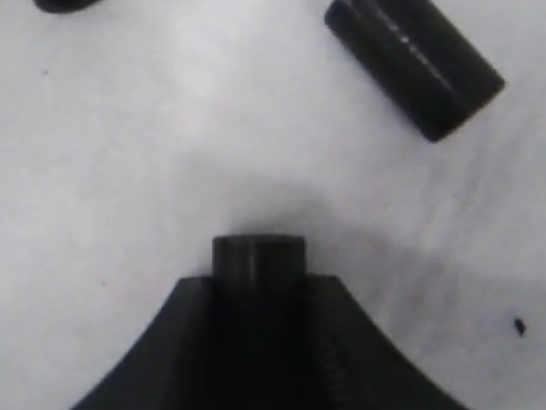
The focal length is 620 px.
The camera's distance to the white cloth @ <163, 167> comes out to 138mm.
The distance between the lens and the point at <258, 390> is 110mm.
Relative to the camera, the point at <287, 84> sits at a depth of 140mm.
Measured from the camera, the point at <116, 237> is 137mm away.
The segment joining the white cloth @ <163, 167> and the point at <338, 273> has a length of 45mm.
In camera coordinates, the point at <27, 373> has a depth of 136mm.
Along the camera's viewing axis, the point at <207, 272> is 138mm out.
